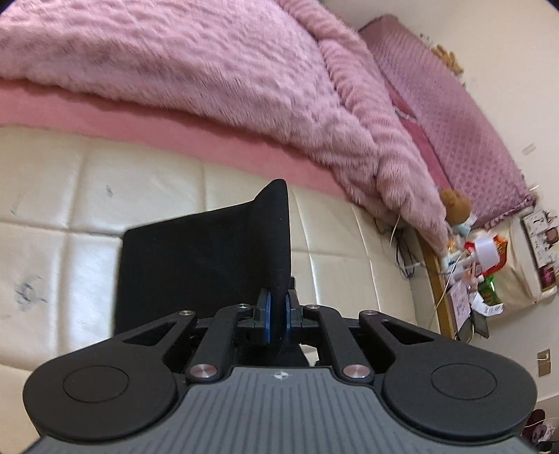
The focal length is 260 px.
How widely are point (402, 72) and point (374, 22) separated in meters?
0.781

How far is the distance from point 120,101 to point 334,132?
452 mm

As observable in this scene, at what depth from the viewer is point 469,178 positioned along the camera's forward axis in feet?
3.667

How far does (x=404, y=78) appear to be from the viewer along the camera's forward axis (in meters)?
1.466

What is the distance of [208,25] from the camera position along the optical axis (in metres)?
0.489

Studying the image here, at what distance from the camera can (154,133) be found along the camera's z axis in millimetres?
370

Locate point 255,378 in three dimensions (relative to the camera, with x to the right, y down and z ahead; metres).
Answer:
(-0.006, 0.037, 0.058)

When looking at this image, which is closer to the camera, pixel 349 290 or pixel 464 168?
pixel 349 290

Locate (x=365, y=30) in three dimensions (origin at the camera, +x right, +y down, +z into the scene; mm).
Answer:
(786, -1859, 1747)

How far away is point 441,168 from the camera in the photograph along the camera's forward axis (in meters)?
1.221

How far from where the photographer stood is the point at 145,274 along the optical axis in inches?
10.53

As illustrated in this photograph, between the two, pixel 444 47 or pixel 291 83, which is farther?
pixel 444 47

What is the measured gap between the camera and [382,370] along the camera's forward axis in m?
0.069

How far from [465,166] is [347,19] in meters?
1.713

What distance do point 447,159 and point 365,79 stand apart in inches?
31.13

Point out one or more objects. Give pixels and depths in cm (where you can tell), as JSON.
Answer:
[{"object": "black pants", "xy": [206, 258]}, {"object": "cream cushioned bench", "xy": [349, 279], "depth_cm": 51.8}]

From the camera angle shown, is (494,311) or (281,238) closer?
(281,238)

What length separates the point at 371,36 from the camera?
1691 mm
